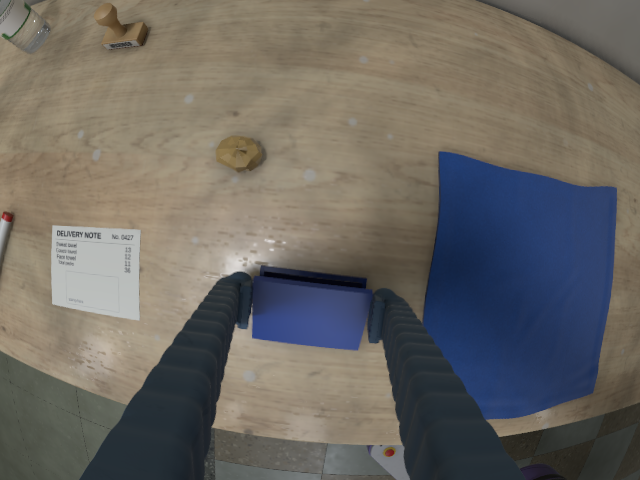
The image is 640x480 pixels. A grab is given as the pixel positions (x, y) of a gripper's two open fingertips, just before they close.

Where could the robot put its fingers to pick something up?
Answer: [[235, 182], [245, 130]]

